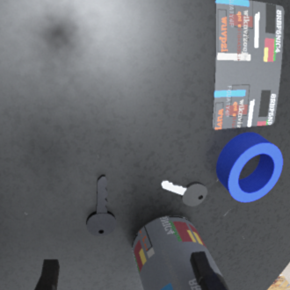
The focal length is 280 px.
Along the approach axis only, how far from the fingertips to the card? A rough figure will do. Looks like 6 centimetres.
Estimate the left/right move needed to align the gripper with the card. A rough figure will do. Probably 8 centimetres right.
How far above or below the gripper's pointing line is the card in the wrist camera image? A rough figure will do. Should be 10 centimetres up.
